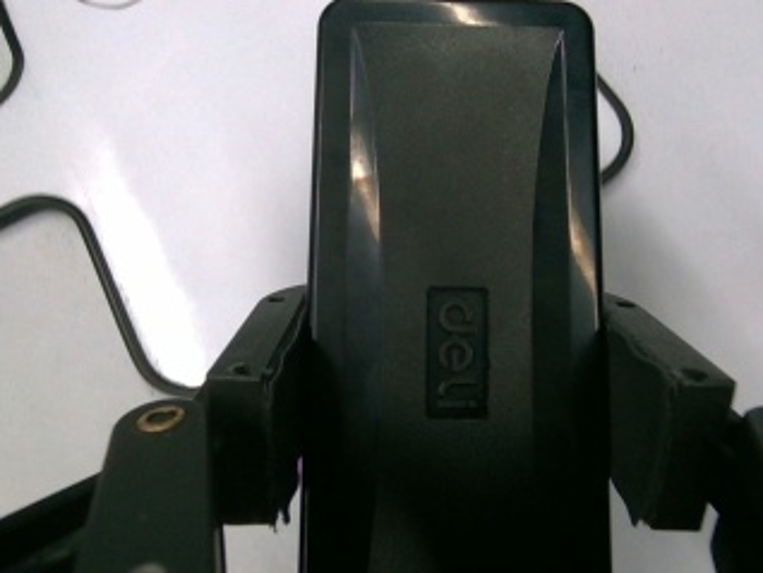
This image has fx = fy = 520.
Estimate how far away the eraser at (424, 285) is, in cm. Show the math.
Real span ≈ 4.4 cm
Edges: (310, 285), (601, 285)
Span in pixels = 601 − 310 = 291 px
Distance from the camera = focal length × real span / span in pixels = 520 × 4.4 / 291 = 7.9 cm
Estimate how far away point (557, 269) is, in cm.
7.9
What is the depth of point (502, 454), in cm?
7.6
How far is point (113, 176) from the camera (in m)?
0.163
